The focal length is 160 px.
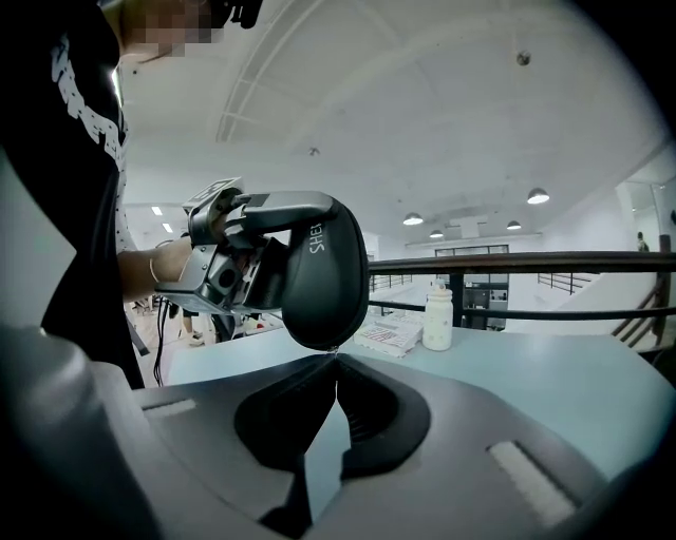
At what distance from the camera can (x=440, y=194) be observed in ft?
13.57

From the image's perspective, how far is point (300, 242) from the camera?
5.37 inches

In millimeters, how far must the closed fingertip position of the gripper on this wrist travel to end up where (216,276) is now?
111

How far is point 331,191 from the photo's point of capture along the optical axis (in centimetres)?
382.7

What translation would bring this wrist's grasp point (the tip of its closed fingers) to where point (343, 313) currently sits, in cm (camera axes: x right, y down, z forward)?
(1.1, -2.5, 0.4)

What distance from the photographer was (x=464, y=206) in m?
4.56

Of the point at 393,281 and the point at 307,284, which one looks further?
the point at 393,281

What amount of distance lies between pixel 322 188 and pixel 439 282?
13.084ft

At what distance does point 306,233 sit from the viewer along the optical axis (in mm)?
135

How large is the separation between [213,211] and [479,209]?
7.03 m

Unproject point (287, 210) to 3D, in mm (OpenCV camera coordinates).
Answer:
(-42, -54, 125)

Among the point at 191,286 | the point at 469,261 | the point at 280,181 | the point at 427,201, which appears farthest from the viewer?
the point at 427,201

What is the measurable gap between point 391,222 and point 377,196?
1609mm

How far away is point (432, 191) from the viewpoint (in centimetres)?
402.7

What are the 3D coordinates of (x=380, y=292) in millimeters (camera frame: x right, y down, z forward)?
(1646, 691, 5971)

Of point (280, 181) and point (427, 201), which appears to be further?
point (427, 201)

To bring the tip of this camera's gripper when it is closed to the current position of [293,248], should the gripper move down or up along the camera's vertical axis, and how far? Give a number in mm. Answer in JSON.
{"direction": "up", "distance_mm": 77}

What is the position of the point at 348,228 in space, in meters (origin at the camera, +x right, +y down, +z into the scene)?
(0.009, -0.040, 0.136)

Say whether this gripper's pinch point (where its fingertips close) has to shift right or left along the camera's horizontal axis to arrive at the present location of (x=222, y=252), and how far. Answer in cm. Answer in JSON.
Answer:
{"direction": "left", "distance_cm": 10.4}

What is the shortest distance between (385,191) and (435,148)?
69.69 inches

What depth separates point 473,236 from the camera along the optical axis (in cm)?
469.3

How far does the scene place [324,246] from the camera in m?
0.13

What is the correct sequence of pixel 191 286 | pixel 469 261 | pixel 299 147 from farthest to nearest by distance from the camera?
1. pixel 299 147
2. pixel 469 261
3. pixel 191 286

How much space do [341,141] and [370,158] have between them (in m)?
0.77

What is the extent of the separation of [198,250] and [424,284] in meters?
8.48

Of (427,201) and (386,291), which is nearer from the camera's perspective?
(427,201)

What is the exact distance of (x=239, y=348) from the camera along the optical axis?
492 millimetres
